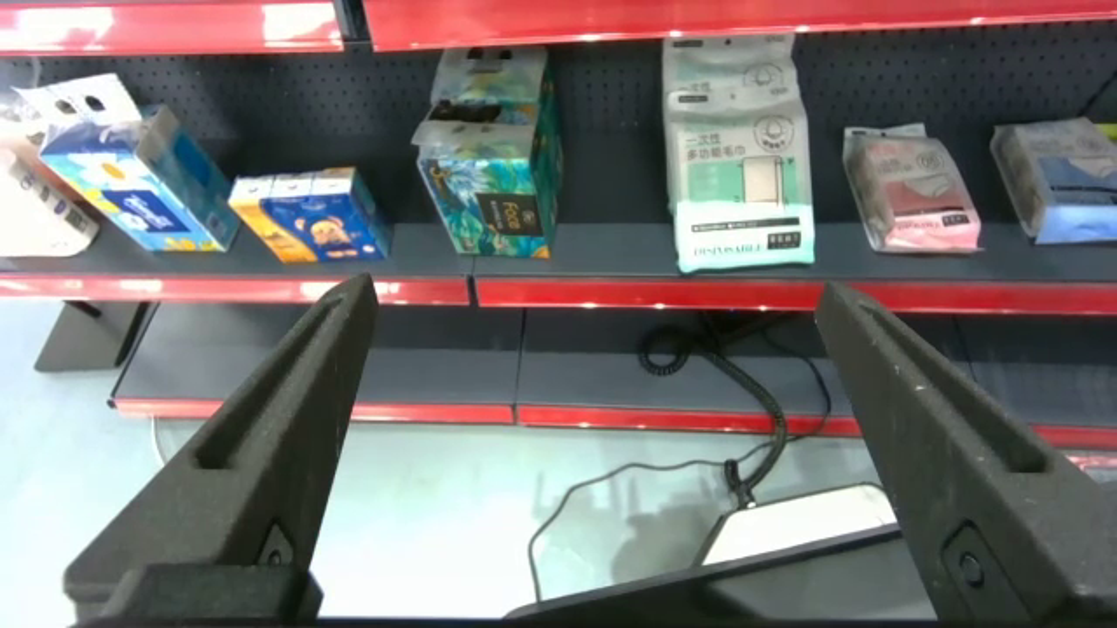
**The shelf lip lands on which side, right or left, if the image is flipped top-to-bottom?
A) right B) left**
B

**Would a gripper starting at the left edge of the image have less or more risk of hitting the shelf lip than one at the right edge?
A) more B) less**
A

